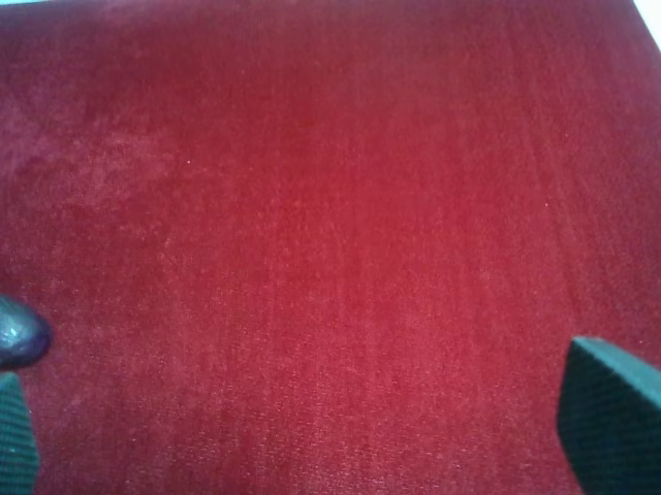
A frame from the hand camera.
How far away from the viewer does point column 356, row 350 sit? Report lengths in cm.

Roughly 38.9 centimeters

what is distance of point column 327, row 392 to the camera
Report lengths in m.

Roughly 0.375 meters

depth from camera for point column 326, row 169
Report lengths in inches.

Roughly 18.5 inches

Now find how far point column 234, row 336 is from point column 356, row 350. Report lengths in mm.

Roughly 77 millimeters

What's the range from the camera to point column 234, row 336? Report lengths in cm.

Roughly 39.7 centimeters

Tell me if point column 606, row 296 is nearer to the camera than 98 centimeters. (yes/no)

Yes

